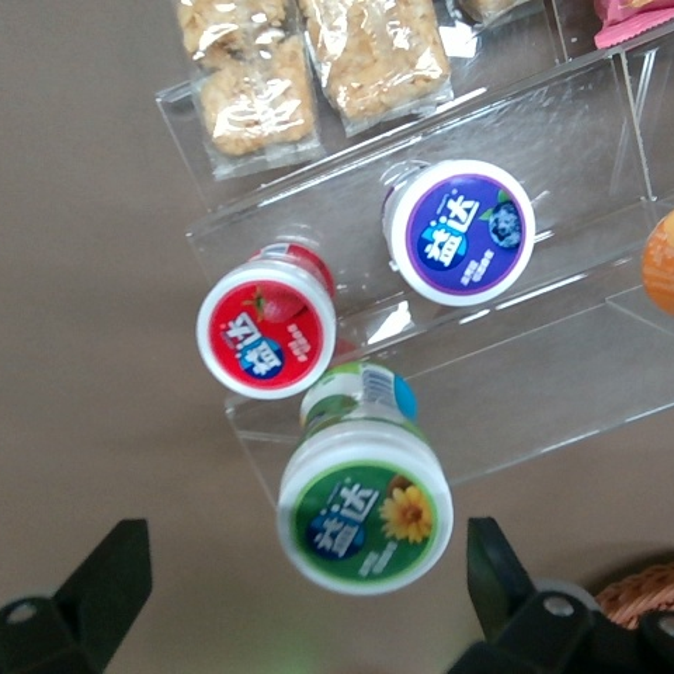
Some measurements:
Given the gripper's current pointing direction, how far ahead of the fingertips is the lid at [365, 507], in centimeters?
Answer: 0.9
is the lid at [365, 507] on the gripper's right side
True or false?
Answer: true
